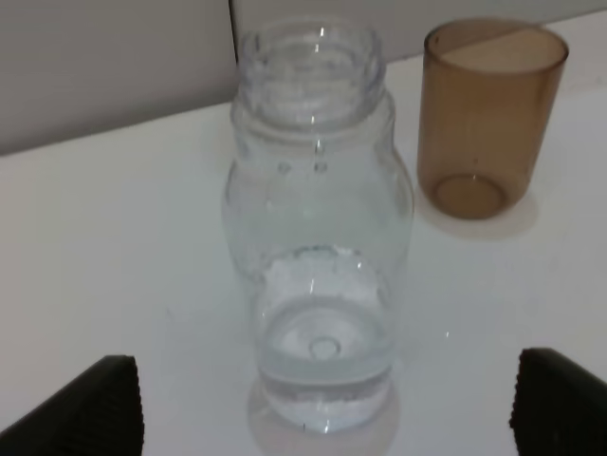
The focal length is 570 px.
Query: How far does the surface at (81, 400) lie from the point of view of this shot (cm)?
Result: 9.3 cm
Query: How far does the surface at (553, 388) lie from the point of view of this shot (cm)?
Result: 10.0 cm
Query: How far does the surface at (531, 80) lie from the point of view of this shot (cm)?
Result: 30.3 cm
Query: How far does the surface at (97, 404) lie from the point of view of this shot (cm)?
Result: 9.6 cm
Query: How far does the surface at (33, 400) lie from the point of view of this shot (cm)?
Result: 27.4 cm
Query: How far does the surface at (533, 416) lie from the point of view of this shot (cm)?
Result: 10.7 cm
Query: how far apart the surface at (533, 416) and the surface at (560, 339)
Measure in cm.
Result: 20.8 cm
